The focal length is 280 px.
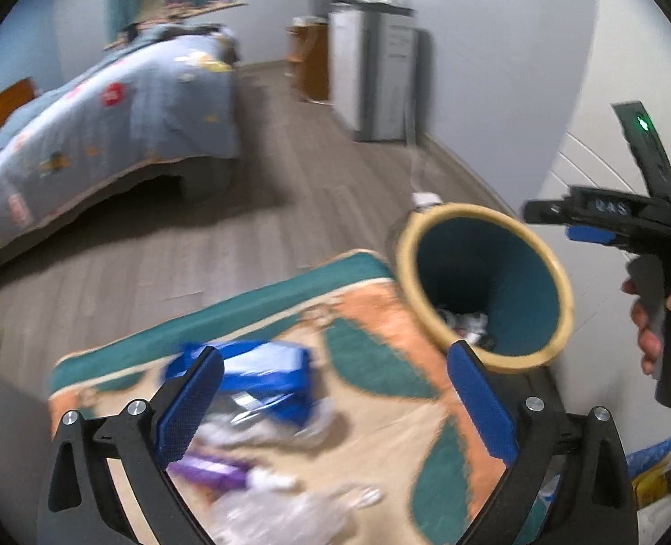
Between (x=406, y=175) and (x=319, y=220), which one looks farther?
(x=406, y=175)

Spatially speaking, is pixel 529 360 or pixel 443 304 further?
pixel 443 304

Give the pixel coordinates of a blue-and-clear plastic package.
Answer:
[268, 373]

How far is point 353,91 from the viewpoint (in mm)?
926

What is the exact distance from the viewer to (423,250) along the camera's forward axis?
0.374 meters

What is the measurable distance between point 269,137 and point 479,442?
1249 mm

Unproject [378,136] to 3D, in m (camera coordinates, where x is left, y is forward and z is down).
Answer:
(-0.181, 1.064, -0.568)

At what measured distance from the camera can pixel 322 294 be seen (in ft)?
1.000

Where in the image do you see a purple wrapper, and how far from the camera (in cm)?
[209, 470], 17.9 cm

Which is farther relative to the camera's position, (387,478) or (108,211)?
(108,211)

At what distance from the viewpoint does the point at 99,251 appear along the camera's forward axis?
0.683m

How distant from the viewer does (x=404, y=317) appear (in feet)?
0.970

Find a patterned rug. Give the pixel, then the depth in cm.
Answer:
(381, 314), 29.7 cm

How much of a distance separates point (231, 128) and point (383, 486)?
799mm

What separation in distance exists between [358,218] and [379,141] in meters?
0.523

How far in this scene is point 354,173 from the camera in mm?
905

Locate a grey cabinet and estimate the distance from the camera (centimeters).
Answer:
[372,69], 82.5 centimeters

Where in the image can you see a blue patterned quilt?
(92,124)

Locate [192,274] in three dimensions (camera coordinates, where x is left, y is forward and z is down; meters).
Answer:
(0.358, 0.635, 0.007)

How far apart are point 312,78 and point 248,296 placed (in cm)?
152.6

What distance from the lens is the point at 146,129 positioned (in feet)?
1.776

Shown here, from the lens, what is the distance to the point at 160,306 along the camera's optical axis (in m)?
0.575
